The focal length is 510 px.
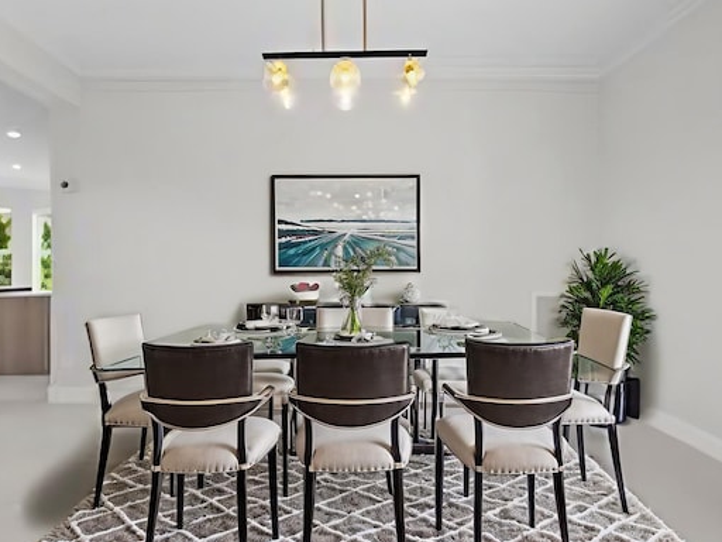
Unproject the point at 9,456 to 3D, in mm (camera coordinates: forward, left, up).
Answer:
(3220, 2252, -1187)

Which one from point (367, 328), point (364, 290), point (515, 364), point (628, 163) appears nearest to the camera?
point (515, 364)

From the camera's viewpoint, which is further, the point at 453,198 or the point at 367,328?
the point at 453,198

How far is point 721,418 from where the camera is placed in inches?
125

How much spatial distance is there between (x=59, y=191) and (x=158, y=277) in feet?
3.88

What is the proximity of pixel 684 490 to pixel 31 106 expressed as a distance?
6314 millimetres

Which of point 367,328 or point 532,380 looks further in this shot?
point 367,328

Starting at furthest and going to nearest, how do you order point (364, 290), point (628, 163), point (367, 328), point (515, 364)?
point (628, 163), point (367, 328), point (364, 290), point (515, 364)

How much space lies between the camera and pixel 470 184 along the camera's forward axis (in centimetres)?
465

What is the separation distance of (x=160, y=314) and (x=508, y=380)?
3525 mm

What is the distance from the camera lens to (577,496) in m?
2.61

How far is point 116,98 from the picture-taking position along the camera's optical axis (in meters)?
4.58

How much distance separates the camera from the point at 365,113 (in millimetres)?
4619

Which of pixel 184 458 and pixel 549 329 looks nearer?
pixel 184 458

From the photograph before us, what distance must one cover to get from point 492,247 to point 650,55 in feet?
6.18

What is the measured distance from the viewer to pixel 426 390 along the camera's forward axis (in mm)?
3407

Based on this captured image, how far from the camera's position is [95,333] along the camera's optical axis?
2.73 meters

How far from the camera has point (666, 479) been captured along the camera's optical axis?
2.86m

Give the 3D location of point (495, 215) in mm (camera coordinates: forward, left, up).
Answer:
(4654, -1216, 503)

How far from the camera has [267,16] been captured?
3560mm

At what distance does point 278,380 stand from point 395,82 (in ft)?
9.61

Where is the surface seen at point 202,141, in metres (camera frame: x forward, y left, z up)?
(4.60, 1.43, 1.16)

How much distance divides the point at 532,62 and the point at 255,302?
3163 mm
